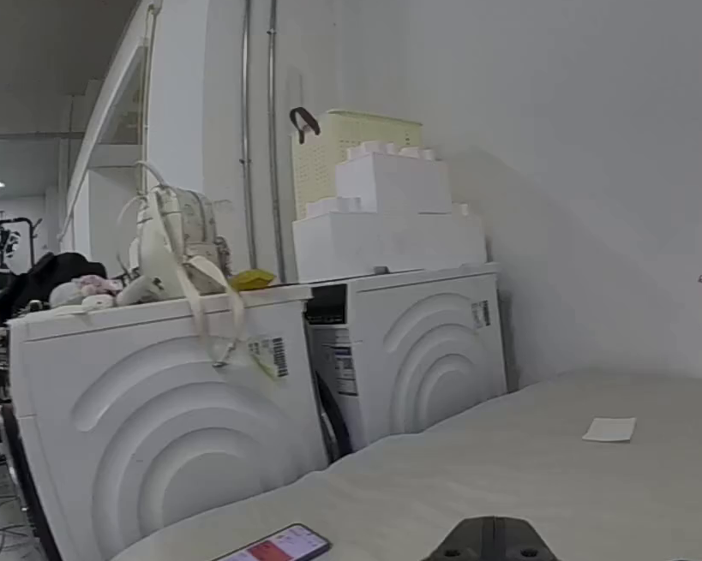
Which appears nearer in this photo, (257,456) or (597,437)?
(597,437)

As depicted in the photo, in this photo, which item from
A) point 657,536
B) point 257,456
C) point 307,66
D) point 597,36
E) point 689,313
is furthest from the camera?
point 307,66

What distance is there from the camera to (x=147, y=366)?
758 millimetres

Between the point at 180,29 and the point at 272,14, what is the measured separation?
469 millimetres

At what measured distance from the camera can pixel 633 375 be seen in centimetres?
108.3

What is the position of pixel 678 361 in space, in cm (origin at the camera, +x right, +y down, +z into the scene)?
(84.0, 21.1, 104.6)

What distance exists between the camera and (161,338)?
779 mm

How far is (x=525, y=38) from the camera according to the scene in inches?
53.60

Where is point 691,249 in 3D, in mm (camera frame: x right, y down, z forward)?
(843, -91, 1008)

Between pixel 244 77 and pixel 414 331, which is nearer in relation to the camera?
pixel 414 331

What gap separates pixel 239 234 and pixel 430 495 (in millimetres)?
1396

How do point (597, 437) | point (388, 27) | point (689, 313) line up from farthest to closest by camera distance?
point (388, 27) > point (689, 313) > point (597, 437)

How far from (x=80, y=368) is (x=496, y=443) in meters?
0.705

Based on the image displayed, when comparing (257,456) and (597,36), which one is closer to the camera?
(257,456)

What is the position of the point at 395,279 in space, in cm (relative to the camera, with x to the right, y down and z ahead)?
(10.1, -0.2, 111.6)

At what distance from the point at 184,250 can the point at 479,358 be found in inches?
31.72

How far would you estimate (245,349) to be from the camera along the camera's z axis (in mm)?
874

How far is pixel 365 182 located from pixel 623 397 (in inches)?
31.39

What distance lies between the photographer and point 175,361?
2.588ft

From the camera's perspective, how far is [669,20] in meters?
0.986

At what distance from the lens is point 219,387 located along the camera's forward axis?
832mm

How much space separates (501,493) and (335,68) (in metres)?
2.020

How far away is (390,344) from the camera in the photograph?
108.5 centimetres
